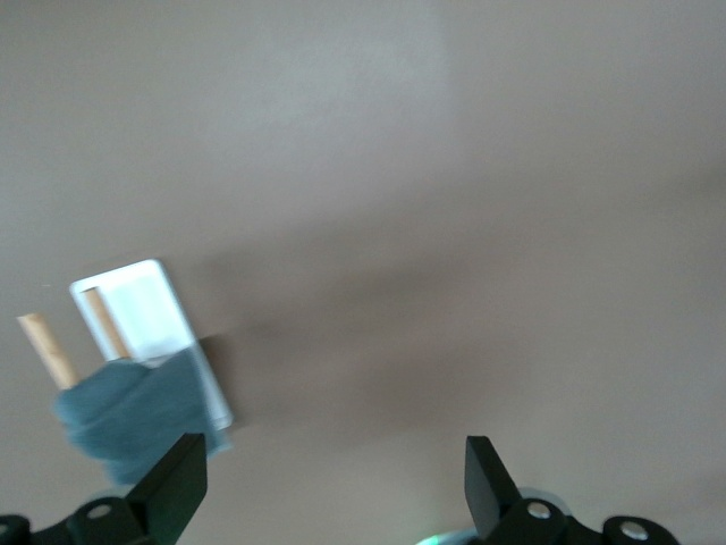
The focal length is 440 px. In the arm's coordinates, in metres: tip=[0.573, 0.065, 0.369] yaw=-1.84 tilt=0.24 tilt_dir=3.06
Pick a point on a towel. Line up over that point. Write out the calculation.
Towel: at (127, 414)
Going straight down, the gripper lands at: (342, 231)
Error right in the image: about -0.231 m
Error up in the image: about -0.166 m
Image right, in the arm's axes = (cos(yaw), sin(yaw)) = (cos(-1.84), sin(-1.84)) = (-0.266, -0.964)
Image up, in the arm's axes = (-sin(yaw), cos(yaw)) = (0.964, -0.266)
Move = error right * image right + error up * image up = -0.231 * (-0.266, -0.964) + (-0.166) * (0.964, -0.266) = (-0.099, 0.267) m
Goal = tip + move = (0.573, 0.065) + (-0.099, 0.267) = (0.474, 0.332) m
Distance to move = sqrt((-0.099)^2 + 0.267^2) = 0.285 m
Already lined up (within 0.02 m)? 0.285 >= 0.02, so no
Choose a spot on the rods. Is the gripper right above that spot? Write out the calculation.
Rods: at (48, 350)
Going straight down, the gripper lands at: (342, 231)
Error right in the image: about -0.282 m
Error up in the image: about -0.080 m
Image right, in the arm's axes = (cos(yaw), sin(yaw)) = (cos(-1.84), sin(-1.84)) = (-0.266, -0.964)
Image up, in the arm's axes = (-sin(yaw), cos(yaw)) = (0.964, -0.266)
Move = error right * image right + error up * image up = -0.282 * (-0.266, -0.964) + (-0.080) * (0.964, -0.266) = (-0.002, 0.293) m
Goal = tip + move = (0.573, 0.065) + (-0.002, 0.293) = (0.571, 0.358) m
Distance to move = sqrt((-0.002)^2 + 0.293^2) = 0.293 m
Lined up (within 0.02 m)? 0.293 >= 0.02, so no
